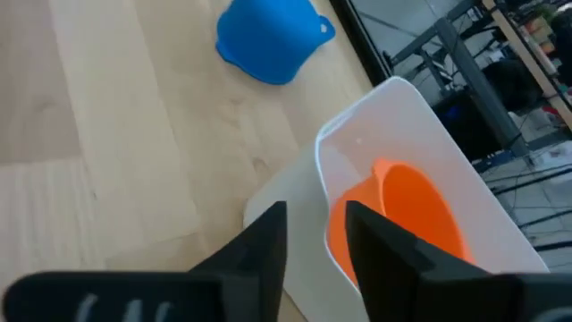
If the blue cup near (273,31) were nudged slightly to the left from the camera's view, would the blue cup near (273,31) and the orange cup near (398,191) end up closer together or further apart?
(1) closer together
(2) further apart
(2) further apart

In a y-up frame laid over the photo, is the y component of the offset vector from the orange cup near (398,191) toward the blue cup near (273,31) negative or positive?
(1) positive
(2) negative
(1) positive

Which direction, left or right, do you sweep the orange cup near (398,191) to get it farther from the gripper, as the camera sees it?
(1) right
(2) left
(1) right

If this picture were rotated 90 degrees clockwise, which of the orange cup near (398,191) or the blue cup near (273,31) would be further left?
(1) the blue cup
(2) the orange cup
(2) the orange cup

